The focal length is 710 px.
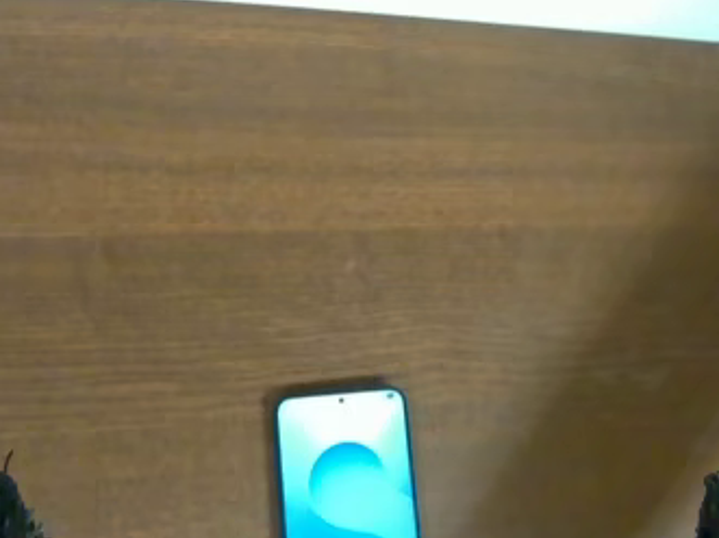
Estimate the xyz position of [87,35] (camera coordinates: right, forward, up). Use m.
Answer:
(-0.159, 0.415, 0.137)

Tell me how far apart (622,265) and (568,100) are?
0.404 feet

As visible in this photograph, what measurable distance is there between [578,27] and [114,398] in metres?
0.404

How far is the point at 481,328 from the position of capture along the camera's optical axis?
0.440 m

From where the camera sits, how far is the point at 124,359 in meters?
0.380

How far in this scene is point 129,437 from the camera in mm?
372

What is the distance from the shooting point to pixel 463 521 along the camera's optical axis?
409mm

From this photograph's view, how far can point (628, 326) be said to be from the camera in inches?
18.44

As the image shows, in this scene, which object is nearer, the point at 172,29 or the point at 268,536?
the point at 268,536

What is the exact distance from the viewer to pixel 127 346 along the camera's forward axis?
38.2 centimetres

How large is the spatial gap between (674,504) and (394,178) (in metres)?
0.276

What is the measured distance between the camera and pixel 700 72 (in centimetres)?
53.9

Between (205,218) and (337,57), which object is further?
(337,57)

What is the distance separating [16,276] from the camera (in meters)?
0.375

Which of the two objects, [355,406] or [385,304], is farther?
[385,304]

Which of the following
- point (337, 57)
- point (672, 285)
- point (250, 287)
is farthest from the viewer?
point (672, 285)

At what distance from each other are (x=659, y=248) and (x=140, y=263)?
1.137 ft

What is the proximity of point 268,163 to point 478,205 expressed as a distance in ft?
0.455

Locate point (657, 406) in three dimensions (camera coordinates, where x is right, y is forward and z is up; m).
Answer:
(0.197, 0.460, -0.091)

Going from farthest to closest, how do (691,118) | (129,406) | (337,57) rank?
1. (691,118)
2. (337,57)
3. (129,406)

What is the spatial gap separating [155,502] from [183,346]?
0.271 ft

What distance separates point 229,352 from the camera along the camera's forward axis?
39.6cm

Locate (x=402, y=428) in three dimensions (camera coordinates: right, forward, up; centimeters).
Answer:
(2.5, 40.1, -9.1)
